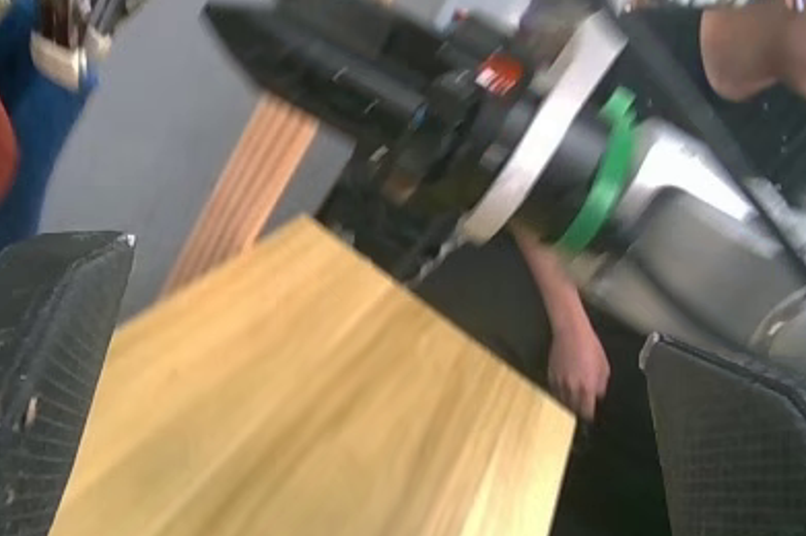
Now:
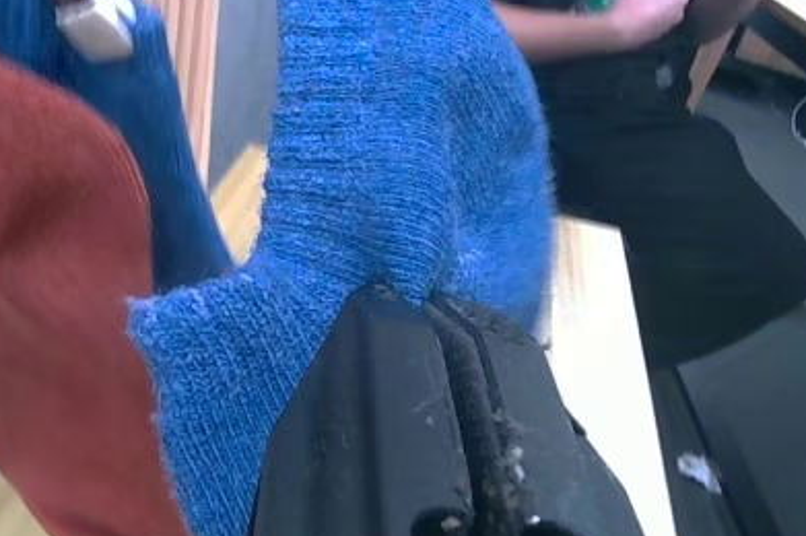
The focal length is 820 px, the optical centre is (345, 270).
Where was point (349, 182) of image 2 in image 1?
moved
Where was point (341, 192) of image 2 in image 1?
moved
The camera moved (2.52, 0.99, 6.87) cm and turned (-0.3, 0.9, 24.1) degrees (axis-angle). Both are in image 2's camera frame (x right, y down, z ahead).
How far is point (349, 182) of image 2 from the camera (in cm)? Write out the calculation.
Match in image 1: it moved, so can't triangulate
Depth by eye ≈ 11.0 cm
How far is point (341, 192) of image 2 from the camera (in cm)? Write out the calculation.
Match in image 1: it moved, so can't triangulate
Depth by eye ≈ 10.9 cm
